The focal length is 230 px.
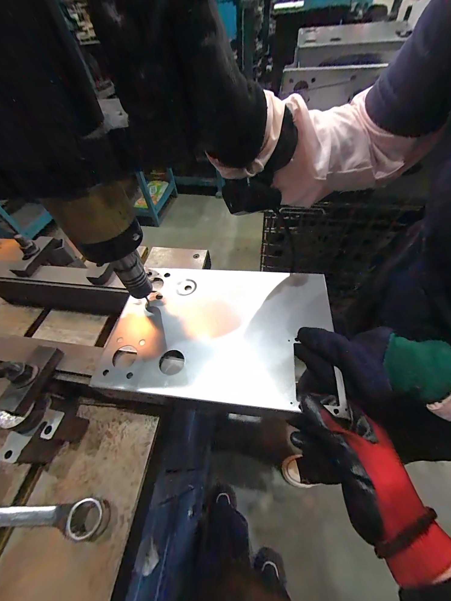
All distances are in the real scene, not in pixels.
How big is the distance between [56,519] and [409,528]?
36.6 centimetres

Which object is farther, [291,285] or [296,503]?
[296,503]

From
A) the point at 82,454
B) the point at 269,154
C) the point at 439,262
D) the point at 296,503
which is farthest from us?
the point at 296,503

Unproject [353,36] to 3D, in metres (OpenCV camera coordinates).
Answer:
(0.350, -0.732, 0.607)

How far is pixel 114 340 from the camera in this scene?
315mm

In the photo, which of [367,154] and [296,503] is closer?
[367,154]

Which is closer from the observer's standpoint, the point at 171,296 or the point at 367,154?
the point at 367,154

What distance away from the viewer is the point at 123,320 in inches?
12.95

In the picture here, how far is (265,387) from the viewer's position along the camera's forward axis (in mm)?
270

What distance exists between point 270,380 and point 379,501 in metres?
0.13

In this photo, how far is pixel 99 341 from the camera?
0.42 metres

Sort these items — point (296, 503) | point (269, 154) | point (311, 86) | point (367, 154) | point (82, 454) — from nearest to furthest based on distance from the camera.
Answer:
point (269, 154) → point (367, 154) → point (82, 454) → point (311, 86) → point (296, 503)

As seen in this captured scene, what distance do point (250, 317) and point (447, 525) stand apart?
1.45 meters

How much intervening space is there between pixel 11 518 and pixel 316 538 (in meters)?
1.02

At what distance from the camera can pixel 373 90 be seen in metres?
0.25

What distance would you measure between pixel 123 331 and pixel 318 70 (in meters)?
0.64

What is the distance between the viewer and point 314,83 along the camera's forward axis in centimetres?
46.9

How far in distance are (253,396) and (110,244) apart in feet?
0.75

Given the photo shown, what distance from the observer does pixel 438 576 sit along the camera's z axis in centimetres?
16.3

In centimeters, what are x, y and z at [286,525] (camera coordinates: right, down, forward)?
(22.3, 82.9, 86.9)

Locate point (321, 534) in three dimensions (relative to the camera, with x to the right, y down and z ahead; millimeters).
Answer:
(346, 850, 861)

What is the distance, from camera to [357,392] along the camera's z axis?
262 millimetres

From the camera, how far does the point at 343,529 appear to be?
33.62 inches
